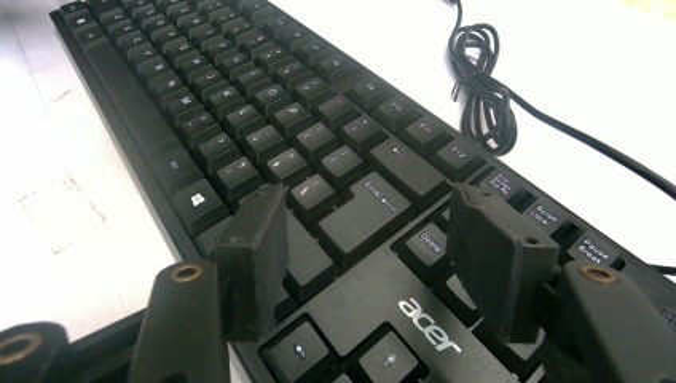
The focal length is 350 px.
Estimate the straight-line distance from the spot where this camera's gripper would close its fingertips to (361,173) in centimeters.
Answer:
3.7

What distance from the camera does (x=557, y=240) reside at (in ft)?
0.413

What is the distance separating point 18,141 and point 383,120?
199 mm

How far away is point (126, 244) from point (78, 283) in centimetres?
2.2

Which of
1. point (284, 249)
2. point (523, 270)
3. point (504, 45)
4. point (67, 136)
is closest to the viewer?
point (523, 270)

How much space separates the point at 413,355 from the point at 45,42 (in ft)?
1.033

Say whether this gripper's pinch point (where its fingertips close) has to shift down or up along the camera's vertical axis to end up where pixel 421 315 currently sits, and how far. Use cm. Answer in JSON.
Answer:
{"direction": "down", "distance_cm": 3.4}

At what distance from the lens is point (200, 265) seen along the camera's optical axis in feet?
0.226

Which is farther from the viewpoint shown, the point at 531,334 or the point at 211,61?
the point at 211,61

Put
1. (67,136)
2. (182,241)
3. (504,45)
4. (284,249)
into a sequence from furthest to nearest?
(504,45), (67,136), (182,241), (284,249)

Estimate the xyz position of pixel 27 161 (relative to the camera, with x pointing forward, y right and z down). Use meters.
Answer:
(0.180, -0.162, -0.015)

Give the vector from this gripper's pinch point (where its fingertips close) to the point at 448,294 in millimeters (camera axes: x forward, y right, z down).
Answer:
(3, 28, 28)

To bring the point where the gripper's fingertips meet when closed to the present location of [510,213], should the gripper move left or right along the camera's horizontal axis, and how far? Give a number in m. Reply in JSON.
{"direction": "right", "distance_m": 0.031}

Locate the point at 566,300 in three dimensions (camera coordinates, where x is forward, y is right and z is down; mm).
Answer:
(61, 41, 20)

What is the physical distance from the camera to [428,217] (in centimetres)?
13.3

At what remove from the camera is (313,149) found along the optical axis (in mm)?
152

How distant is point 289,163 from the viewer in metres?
0.148

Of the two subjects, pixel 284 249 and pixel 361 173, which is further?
pixel 361 173

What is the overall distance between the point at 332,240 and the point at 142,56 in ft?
0.547

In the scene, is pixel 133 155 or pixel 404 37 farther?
pixel 404 37

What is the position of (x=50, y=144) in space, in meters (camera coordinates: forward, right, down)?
(0.187, -0.157, -0.025)

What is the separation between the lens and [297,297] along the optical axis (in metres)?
0.119

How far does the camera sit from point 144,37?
0.217 meters

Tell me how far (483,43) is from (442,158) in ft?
0.412

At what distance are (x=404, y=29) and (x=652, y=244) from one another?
7.77 inches

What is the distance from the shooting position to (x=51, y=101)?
8.23 inches

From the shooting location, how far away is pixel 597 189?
167 millimetres
